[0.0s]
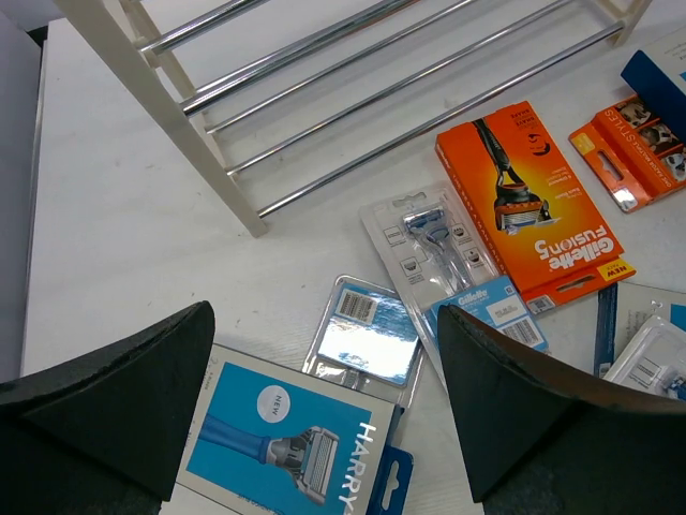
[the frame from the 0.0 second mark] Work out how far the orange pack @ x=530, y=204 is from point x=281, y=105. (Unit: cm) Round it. ~29 centimetres
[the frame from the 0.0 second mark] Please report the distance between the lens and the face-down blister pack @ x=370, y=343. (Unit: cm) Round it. ~37 centimetres
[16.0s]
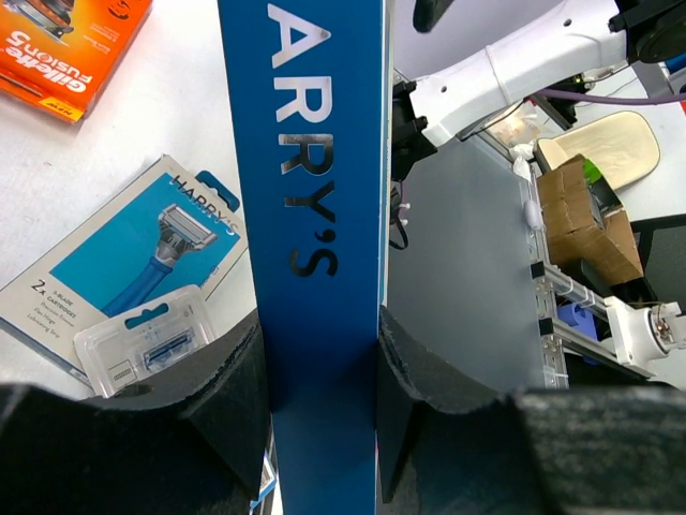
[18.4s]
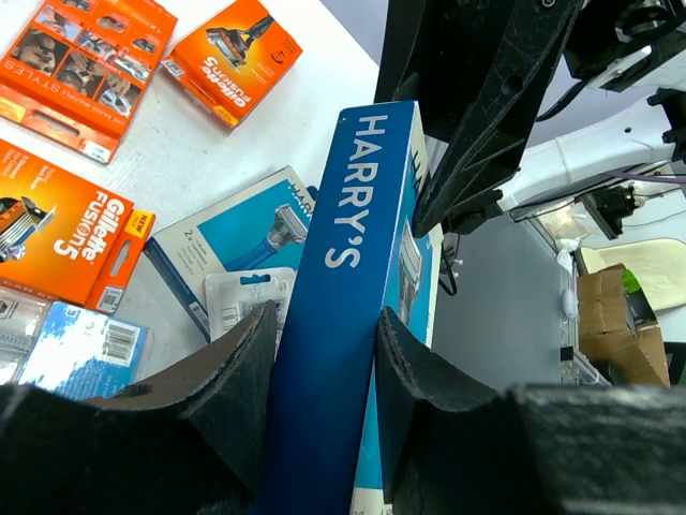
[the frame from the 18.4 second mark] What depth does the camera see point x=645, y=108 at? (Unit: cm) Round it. ~46 centimetres
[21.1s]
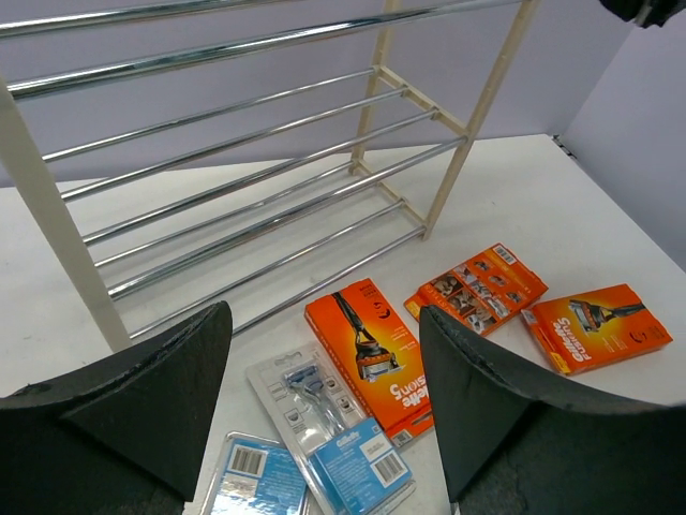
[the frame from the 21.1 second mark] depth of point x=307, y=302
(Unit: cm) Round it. ~55 centimetres
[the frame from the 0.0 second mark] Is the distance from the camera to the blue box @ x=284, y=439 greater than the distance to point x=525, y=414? yes
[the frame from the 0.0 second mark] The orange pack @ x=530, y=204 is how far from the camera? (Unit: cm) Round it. ~39 centimetres
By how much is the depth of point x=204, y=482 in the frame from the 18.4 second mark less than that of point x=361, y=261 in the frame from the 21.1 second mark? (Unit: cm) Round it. 52 centimetres
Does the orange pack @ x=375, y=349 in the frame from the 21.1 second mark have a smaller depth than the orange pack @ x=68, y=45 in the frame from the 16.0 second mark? no
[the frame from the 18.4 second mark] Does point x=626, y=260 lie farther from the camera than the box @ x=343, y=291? yes
